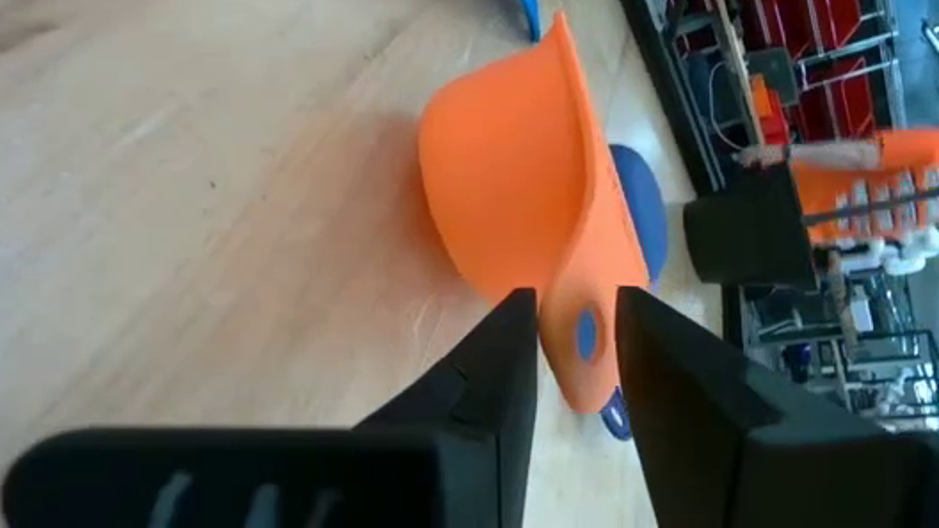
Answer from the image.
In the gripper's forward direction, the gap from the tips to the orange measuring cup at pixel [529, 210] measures 3.7 cm.
